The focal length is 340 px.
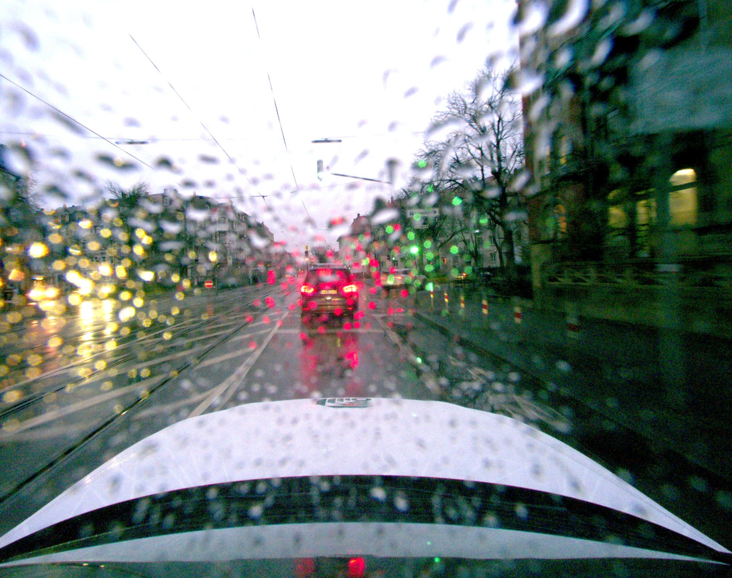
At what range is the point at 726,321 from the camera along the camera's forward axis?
6.11 m

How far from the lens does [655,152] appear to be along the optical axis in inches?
141

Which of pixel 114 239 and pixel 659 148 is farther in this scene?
pixel 114 239

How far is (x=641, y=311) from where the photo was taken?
298 inches

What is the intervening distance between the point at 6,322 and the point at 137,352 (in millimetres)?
13658

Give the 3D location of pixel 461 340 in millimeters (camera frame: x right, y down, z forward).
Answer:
(2031, 1088, 7677)

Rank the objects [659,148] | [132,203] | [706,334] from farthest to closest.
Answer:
[132,203]
[706,334]
[659,148]

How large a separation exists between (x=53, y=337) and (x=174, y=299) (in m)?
16.8

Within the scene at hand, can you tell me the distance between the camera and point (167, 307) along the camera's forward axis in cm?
2443

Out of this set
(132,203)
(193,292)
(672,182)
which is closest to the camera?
(672,182)

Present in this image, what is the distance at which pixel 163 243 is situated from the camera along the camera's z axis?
39.3 m

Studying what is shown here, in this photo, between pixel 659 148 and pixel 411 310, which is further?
pixel 411 310

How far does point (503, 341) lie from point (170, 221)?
75401 mm

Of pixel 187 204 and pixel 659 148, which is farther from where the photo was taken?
pixel 187 204

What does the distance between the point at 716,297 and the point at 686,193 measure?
30.6 feet

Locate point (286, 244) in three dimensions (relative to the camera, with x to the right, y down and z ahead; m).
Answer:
(-6.71, -3.61, 27.15)

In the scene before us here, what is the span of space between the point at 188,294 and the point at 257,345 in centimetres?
2148

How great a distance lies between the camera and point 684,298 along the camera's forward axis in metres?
6.72

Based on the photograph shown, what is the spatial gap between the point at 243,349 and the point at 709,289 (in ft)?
27.6

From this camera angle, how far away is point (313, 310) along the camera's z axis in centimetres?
969

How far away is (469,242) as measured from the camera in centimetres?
6612

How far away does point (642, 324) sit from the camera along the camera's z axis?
296 inches

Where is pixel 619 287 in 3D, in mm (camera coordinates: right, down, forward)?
(5600, -52, 8079)
